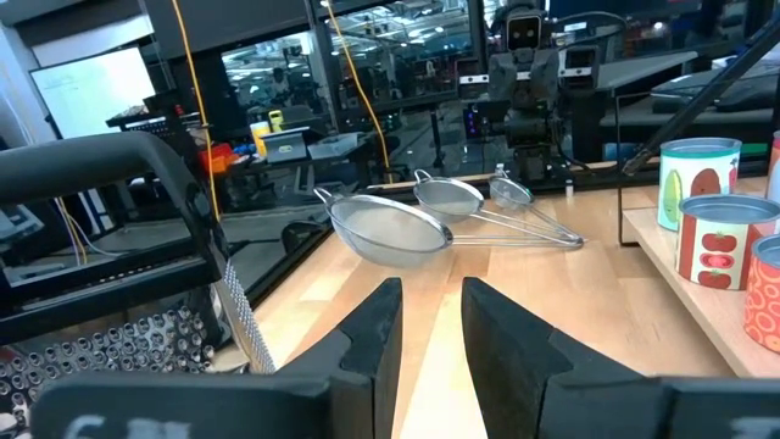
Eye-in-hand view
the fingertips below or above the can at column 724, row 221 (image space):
Below.
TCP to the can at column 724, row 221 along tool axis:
0.177 m.
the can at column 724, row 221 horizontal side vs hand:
Right.
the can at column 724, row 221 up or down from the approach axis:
Down.
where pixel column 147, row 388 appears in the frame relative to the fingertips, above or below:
Below.
